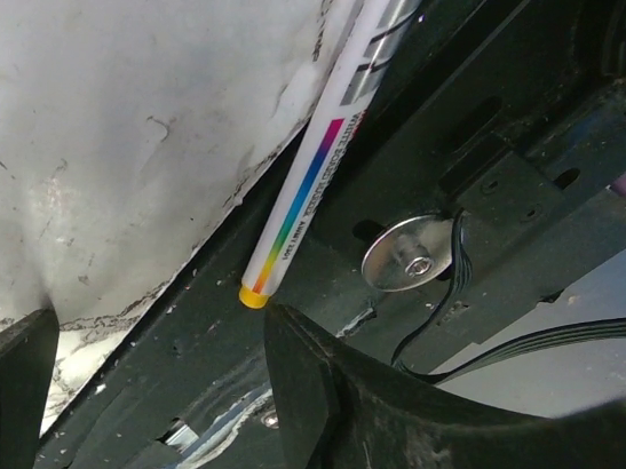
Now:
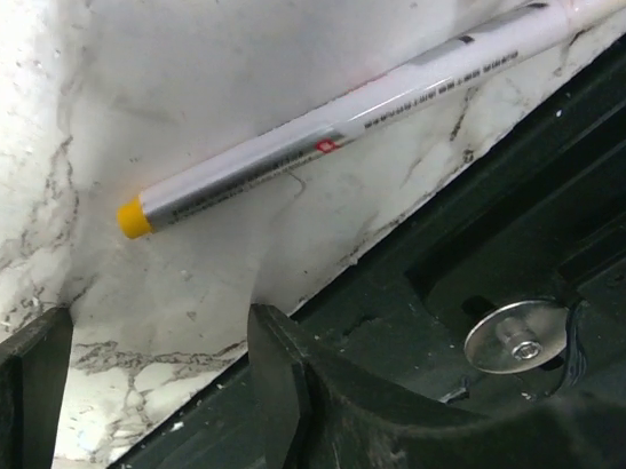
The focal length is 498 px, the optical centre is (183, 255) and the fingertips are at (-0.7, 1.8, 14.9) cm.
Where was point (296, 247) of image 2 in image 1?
[176, 195]
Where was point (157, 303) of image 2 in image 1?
[44, 273]
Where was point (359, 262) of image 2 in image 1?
[245, 201]
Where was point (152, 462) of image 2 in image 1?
[85, 426]
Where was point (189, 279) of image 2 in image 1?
[71, 244]
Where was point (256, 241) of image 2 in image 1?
[132, 195]
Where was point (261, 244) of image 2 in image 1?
[137, 196]
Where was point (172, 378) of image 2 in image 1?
[81, 344]
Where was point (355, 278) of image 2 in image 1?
[245, 218]
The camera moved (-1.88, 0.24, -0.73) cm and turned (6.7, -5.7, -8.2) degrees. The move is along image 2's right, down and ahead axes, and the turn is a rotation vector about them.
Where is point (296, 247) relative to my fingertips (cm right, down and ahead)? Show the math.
Same point in image 1: (176, 195)
Lens distortion: small
Without the rotation = (176, 195) rotated by (-6.7, 5.7, 8.2) degrees = (230, 256)
Parallax in x = 230 − 296 = -66 px
Pixels from centre = 230 − 183 = 47 px
Depth = (focal length × move right − pixels from centre × move ahead) ÷ parallax = (498 × (-1.88) − 47 × (-0.73)) ÷ (-66) = (-936.24 − (-34.31)) ÷ (-66) = -901.93 ÷ (-66) = 13.7 cm
Right of the camera = (x − centre x) × depth ÷ focal length = (296 − 183) × 13.7 ÷ 498 = 3.1 cm
Down from the camera = (y − centre y) × depth ÷ focal length = (247 − 255) × 13.7 ÷ 498 = -0.2 cm
Offset = (right, down, depth) − fingertips = (3.1, -0.2, 13.7) − (-0.7, 1.8, 14.9) = (3.8, -2.0, -1.2) cm
Would closing now pinch that exact spot? no
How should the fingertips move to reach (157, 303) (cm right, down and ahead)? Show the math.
Same point in image 1: (44, 273)
Lens distortion: small
Without the rotation = (44, 273) rotated by (-6.7, 5.7, 8.2) degrees = (90, 314)
Parallax in x = 90 − 157 = -67 px
Pixels from centre = 90 − 183 = -93 px
Depth = (focal length × move right − pixels from centre × move ahead) ÷ parallax = (498 × (-1.88) − (-93) × (-0.73)) ÷ (-67) = (-936.24 − 67.89) ÷ (-67) = -1004.13 ÷ (-67) = 15.0 cm
Right of the camera = (x − centre x) × depth ÷ focal length = (157 − 183) × 15.0 ÷ 498 = -0.8 cm
Down from the camera = (y − centre y) × depth ÷ focal length = (303 − 255) × 15.0 ÷ 498 = 1.4 cm
Offset = (right, down, depth) − fingertips = (-0.8, 1.4, 15.0) − (-0.7, 1.8, 14.9) = (-0.1, -0.4, 0.1) cm
Would closing now pinch that exact spot? yes
